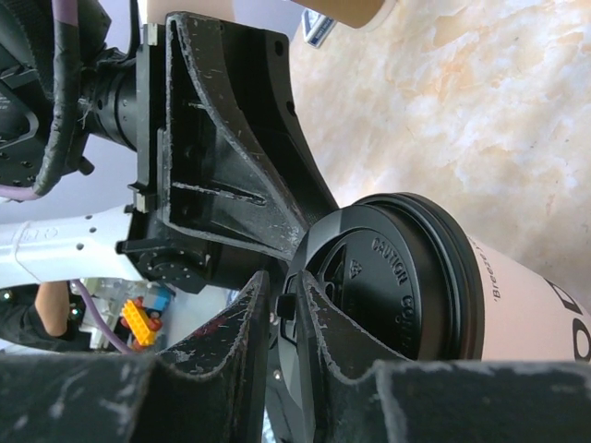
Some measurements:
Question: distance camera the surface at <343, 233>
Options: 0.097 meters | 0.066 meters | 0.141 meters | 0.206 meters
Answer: 0.141 meters

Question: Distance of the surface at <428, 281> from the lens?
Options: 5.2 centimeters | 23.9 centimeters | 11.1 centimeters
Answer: 11.1 centimeters

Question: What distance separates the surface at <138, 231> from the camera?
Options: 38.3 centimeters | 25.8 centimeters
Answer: 38.3 centimeters

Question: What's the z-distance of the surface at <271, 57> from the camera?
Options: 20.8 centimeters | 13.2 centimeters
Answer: 20.8 centimeters

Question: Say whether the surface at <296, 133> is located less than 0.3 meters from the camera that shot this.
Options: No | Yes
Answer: Yes

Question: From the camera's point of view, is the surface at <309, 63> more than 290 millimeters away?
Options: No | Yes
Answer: Yes

